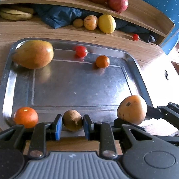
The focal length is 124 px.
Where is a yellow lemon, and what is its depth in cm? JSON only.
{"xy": [107, 23], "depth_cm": 32.0}
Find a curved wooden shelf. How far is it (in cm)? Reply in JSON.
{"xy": [104, 7], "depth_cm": 32.8}
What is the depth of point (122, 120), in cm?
17.1
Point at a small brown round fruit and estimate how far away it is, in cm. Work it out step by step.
Position in the image: (72, 120)
Edge pixels: (71, 109), (73, 131)
Span in pixels = sqrt((73 - 71)**2 + (131 - 109)**2) = 22 px
Physical span ~ 2.7 cm
Distance from the camera = focal length * physical span / span in pixels = 124 * 2.7 / 22 = 15.2 cm
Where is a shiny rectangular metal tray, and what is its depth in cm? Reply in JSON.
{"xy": [81, 81], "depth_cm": 23.4}
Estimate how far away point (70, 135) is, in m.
0.17
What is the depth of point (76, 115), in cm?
14.6
